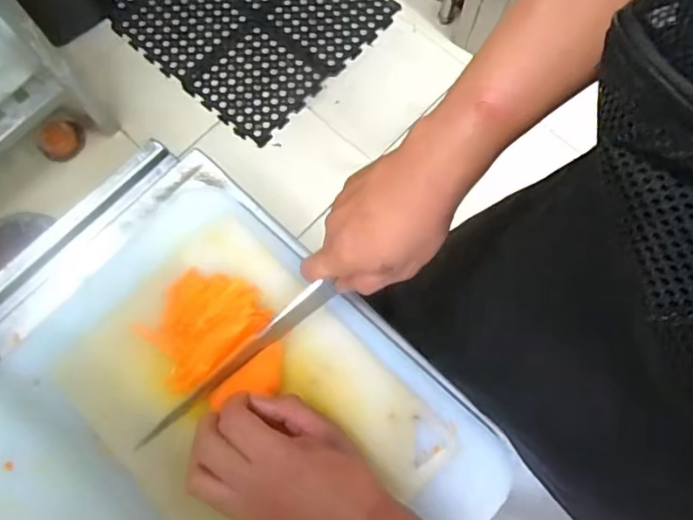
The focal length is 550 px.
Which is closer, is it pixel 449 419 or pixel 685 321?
pixel 685 321

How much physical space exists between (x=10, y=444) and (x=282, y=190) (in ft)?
3.517

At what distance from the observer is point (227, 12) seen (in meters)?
1.688

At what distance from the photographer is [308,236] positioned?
1393mm

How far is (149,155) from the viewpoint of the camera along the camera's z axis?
22.29 inches

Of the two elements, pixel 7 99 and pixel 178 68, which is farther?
pixel 178 68

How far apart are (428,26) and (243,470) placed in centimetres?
154.4

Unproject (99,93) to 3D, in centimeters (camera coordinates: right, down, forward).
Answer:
(-67.0, -45.2, 148.3)

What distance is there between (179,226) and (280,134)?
1077 mm

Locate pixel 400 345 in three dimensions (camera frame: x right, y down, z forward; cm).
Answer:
(4.7, 7.4, 47.6)

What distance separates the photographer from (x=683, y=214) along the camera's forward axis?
176 millimetres

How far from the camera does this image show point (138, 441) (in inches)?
17.76

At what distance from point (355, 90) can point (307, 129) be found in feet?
0.587

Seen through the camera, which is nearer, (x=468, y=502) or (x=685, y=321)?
(x=685, y=321)

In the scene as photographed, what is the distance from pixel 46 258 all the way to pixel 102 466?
0.220 metres

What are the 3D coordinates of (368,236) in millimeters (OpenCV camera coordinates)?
(16, -17, 393)

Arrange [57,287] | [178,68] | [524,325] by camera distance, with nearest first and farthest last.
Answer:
[524,325] < [57,287] < [178,68]

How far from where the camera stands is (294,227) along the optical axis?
4.650 ft

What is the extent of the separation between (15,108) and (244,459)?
50.83 inches

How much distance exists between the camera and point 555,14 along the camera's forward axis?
325mm

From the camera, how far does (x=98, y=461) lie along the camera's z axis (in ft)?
1.476

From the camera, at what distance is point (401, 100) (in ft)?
5.019

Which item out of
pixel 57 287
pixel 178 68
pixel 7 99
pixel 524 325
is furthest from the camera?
pixel 178 68
